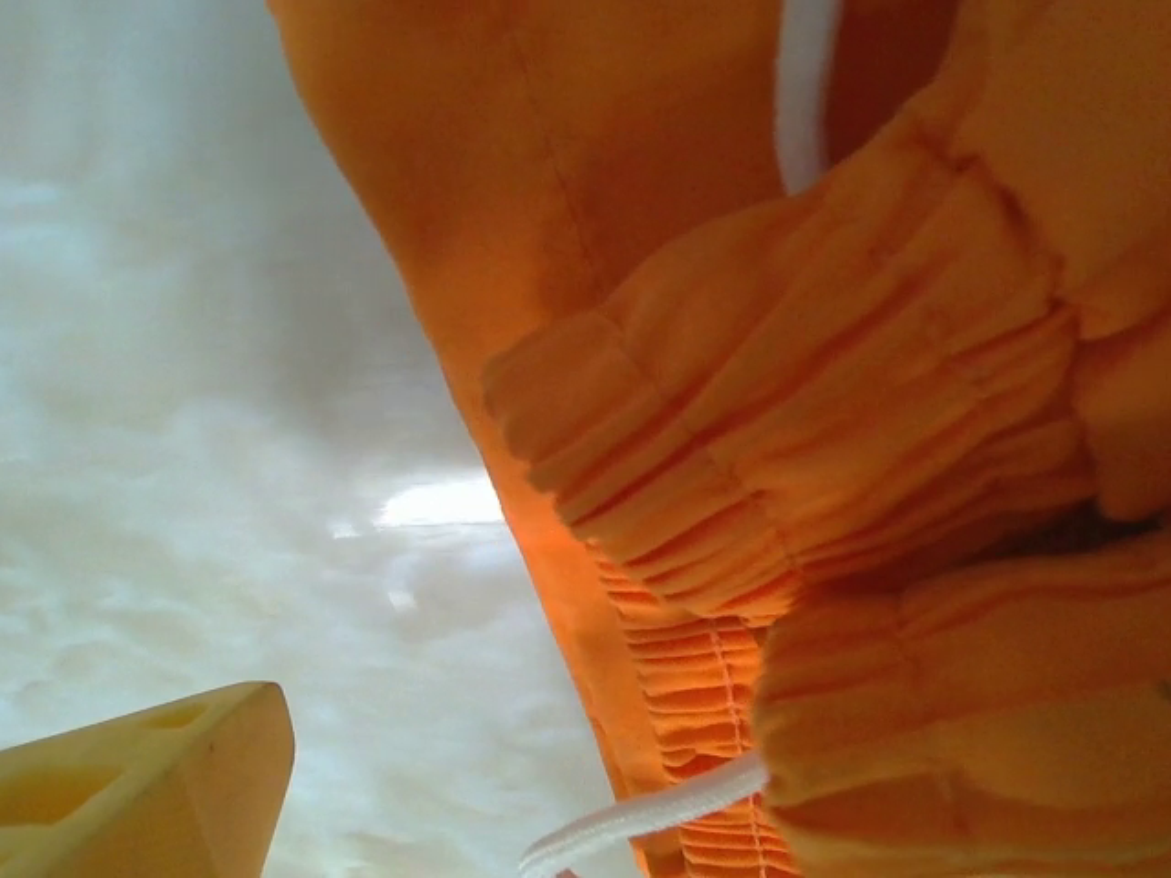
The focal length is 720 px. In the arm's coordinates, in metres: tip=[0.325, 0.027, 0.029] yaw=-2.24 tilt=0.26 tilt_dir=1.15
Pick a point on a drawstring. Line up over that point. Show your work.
Drawstring: at (641, 818)
Spot straight below the gripper: (614, 642)
Error right in the image ≈ 0.006 m
Error up in the image ≈ -0.018 m
Image right, in the arm's axes = (cos(yaw), sin(yaw)) = (cos(-2.24), sin(-2.24)) = (-0.620, -0.784)
Image up, in the arm's axes = (-sin(yaw), cos(yaw)) = (0.784, -0.620)
Move = error right × image right + error up × image up = 0.006 × (-0.620, -0.784) + (-0.018) × (0.784, -0.620) = (-0.018, 0.006) m
New position = tip + move = (0.325, 0.027) + (-0.018, 0.006) = (0.307, 0.033) m
Length of the move = √((-0.018)² + 0.006²) = 0.019 m
Lined up before the move (within 0.02 m)? 0.019 < 0.02, so yes
